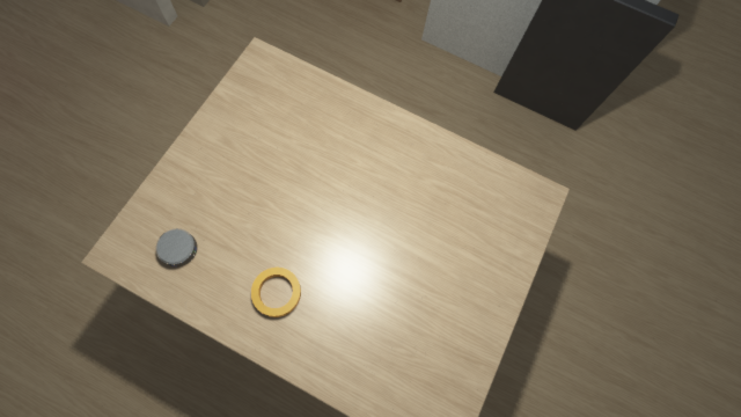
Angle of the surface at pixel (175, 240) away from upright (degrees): 90°
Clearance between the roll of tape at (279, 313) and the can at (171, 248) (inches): 6.2 inches
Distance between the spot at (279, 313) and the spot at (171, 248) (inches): 11.3 inches
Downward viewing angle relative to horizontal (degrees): 70°
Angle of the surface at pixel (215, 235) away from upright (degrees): 90°
